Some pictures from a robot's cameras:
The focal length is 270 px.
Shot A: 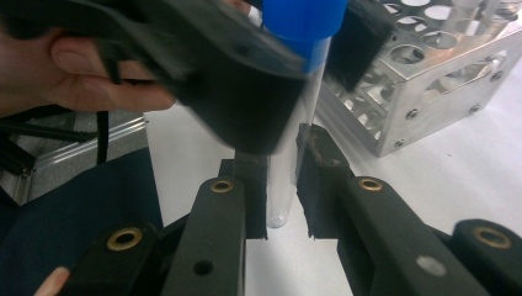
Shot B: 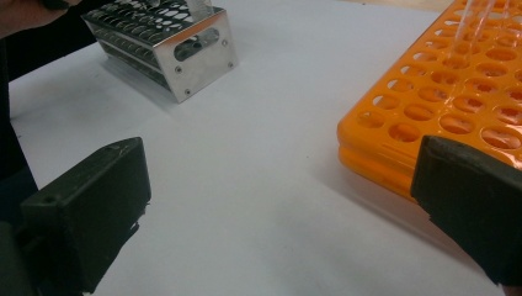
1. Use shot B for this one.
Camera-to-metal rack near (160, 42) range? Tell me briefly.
Roughly 27.8cm.
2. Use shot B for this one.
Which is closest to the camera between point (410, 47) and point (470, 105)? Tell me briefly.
Point (470, 105) is the nearer one.
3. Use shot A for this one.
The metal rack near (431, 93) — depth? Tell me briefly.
Depth: 16.8cm.
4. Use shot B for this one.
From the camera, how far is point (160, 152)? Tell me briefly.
I'd say 27.2cm.
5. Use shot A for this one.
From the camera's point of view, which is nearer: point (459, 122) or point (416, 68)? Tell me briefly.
Point (416, 68) is closest.
